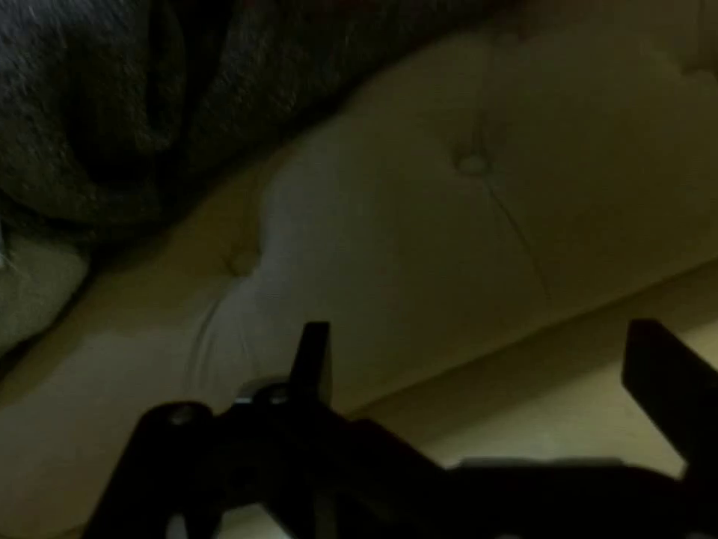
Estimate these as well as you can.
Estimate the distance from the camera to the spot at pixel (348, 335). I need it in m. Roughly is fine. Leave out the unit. 0.31
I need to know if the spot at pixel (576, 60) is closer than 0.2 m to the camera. no
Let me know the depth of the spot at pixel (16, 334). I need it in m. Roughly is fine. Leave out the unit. 0.32
